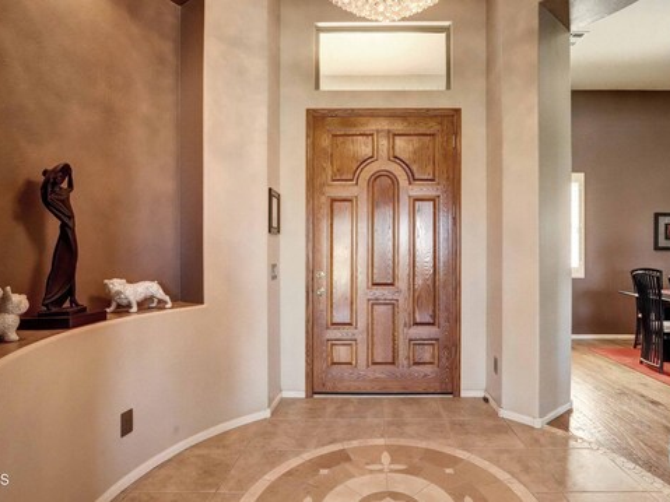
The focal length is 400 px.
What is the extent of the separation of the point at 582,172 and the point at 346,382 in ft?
15.3

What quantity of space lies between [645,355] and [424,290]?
2.86m

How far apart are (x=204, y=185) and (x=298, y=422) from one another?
1.84 metres

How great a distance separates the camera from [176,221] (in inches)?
118

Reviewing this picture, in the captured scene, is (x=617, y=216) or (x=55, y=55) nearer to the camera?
(x=55, y=55)

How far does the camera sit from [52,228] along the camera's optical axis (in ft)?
7.40

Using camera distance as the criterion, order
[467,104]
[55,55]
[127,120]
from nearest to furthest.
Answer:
[55,55] → [127,120] → [467,104]

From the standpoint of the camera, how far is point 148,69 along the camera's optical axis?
2.85 metres

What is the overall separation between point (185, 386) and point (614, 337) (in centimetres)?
569

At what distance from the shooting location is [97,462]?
2.07 meters

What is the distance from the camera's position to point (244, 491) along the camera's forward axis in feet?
7.16

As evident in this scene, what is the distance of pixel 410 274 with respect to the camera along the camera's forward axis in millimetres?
3458

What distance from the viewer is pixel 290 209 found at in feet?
11.5

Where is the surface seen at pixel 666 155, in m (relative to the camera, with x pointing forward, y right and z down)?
(5.43, 4.84, -1.39)

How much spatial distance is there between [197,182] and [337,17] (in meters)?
1.93

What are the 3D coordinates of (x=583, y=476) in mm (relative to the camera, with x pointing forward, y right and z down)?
(2156, 1415, 1280)

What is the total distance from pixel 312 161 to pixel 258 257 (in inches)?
40.2

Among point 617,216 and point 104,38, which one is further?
point 617,216

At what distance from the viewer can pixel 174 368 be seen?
8.51ft

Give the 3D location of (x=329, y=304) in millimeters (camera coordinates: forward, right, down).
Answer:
(3531, -38, 465)

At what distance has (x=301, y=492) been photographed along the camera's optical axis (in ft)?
7.04

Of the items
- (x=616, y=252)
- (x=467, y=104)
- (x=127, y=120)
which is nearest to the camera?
(x=127, y=120)
